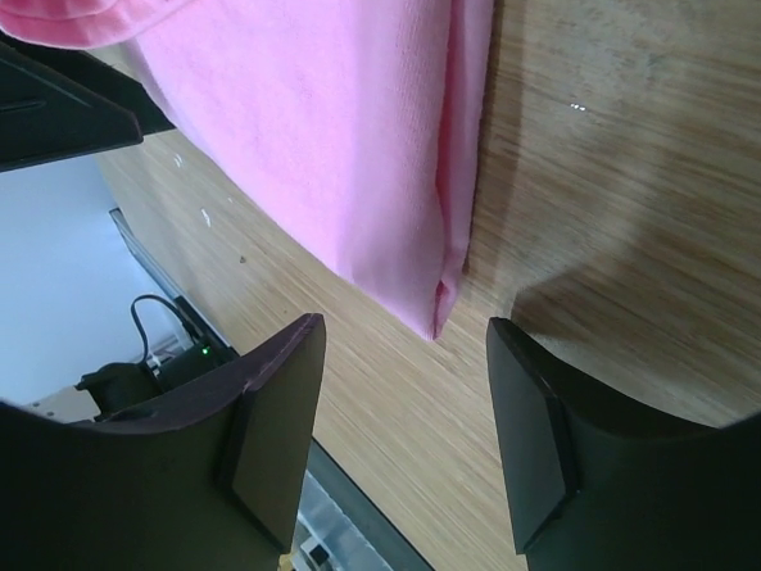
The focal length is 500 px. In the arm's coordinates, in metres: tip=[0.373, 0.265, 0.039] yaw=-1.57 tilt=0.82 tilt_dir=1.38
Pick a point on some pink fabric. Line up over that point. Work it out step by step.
Pink fabric: pixel (60, 0)
Where the gripper would land: (414, 315)
Offset right in the image ≈ -0.115 m
Offset up in the image ≈ 0.071 m
Image right, in the arm's axes = (cos(yaw), sin(yaw)) = (cos(-1.57), sin(-1.57)) = (0.001, -1.000)
Image up, in the arm's axes = (-sin(yaw), cos(yaw)) = (1.000, 0.001)
Move = offset right · image right + offset up · image up = -0.115 · (0.001, -1.000) + 0.071 · (1.000, 0.001) = (0.071, 0.115) m
Target = tip + move = (0.373, 0.265) + (0.071, 0.115) = (0.444, 0.380) m
Distance to move = √(0.071² + 0.115²) = 0.135 m
Already lined up (within 0.02 m)? 0.135 ≥ 0.02, so no
